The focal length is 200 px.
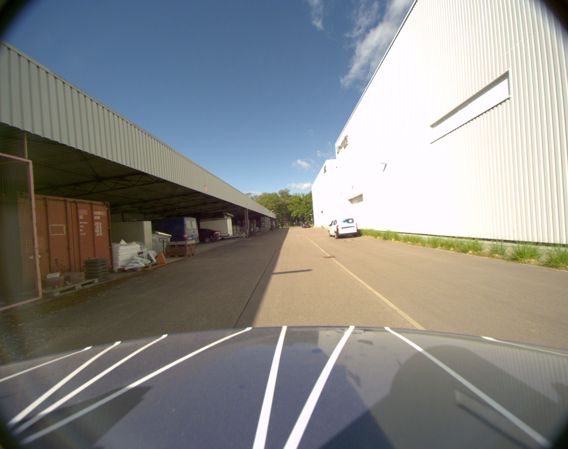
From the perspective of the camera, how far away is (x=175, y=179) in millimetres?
10246

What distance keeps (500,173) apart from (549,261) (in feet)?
16.5

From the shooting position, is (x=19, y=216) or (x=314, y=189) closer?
(x=19, y=216)

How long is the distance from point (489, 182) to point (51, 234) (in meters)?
15.6

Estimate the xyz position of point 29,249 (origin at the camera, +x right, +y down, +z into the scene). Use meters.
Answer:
(-6.30, 0.55, 4.92)

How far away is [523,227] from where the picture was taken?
7.30m

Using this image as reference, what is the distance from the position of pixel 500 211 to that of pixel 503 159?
6.75ft

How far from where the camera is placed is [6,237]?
4.77m

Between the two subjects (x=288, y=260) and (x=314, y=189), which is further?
(x=314, y=189)

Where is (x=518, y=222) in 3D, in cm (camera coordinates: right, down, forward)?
(871, -16, 746)

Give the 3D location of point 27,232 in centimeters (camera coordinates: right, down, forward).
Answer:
(-582, 12, 451)

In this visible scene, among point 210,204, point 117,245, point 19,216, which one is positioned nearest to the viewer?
point 19,216

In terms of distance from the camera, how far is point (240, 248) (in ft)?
47.1

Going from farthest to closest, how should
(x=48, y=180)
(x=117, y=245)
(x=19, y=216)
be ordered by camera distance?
(x=48, y=180)
(x=117, y=245)
(x=19, y=216)

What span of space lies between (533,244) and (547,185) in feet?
6.75

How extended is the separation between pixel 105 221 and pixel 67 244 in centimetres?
146

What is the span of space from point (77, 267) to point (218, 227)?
1575cm

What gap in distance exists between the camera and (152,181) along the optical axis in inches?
564

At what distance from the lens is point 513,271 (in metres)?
5.34

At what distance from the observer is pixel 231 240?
22634mm

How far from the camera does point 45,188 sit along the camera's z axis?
12.4 m

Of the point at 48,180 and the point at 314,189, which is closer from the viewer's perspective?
the point at 48,180

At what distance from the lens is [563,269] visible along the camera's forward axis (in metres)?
4.52
